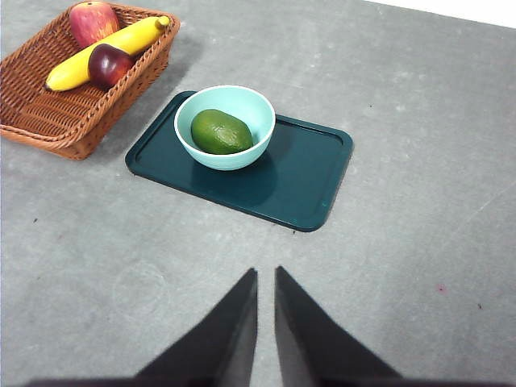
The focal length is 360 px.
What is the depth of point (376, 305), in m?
0.361
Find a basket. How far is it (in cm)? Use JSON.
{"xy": [48, 113], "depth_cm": 52.1}
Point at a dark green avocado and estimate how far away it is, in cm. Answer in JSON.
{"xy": [219, 133], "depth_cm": 43.7}
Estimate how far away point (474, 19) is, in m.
0.654
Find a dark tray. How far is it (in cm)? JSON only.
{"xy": [306, 189], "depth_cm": 44.0}
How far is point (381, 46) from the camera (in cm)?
61.1
